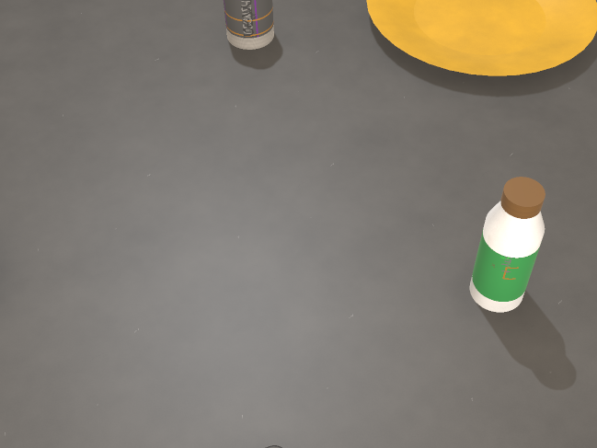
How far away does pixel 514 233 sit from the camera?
0.60 meters

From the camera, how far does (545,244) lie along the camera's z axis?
2.337 feet

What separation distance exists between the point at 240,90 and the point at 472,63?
0.809 feet

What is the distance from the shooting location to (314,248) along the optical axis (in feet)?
2.34

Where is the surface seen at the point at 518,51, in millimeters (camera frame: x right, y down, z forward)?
(239, -187, 880)

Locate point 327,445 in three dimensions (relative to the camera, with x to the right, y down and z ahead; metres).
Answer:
(0.022, 0.162, 0.594)

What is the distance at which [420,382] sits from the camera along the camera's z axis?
2.054 feet

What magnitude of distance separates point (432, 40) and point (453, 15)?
0.05 meters

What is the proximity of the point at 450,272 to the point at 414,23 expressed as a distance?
0.35 meters

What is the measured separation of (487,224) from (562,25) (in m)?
0.39

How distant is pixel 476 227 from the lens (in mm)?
726

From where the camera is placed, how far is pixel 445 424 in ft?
1.98

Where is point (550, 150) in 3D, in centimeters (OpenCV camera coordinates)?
(24.6, -7.2, 78.8)

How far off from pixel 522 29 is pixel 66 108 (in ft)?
1.65

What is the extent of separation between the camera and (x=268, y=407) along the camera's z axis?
2.017 feet

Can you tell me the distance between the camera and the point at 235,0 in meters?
0.85

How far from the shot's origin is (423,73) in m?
0.87
